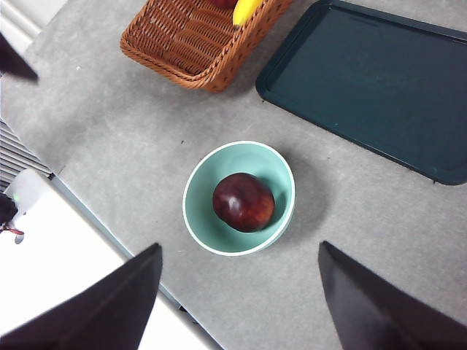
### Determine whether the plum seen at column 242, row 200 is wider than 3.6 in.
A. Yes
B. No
B. No

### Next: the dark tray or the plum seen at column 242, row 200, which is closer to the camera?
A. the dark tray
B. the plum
B. the plum

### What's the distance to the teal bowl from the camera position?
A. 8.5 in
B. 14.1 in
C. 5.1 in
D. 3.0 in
B. 14.1 in

